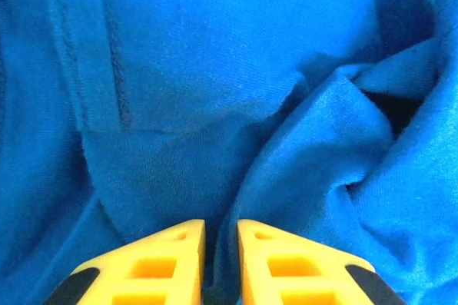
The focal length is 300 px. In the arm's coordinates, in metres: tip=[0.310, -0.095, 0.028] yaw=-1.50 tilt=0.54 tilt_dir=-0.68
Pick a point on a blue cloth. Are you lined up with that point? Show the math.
Blue cloth: pixel (277, 81)
Where the gripper would land: (221, 235)
Offset right in the image ≈ 0.015 m
Offset up in the image ≈ 0.047 m
Image right, in the arm's axes = (cos(yaw), sin(yaw)) = (cos(-1.50), sin(-1.50)) = (0.071, -0.997)
Image up, in the arm's axes = (-sin(yaw), cos(yaw)) = (0.997, 0.071)
Move = offset right * image right + offset up * image up = 0.015 * (0.071, -0.997) + 0.047 * (0.997, 0.071) = (0.048, -0.012) m
New position = tip + move = (0.310, -0.095) + (0.048, -0.012) = (0.358, -0.107) m
Length of the move = sqrt(0.048^2 + (-0.012)^2) = 0.049 m
Lined up (within 0.02 m)? 0.049 >= 0.02, so no
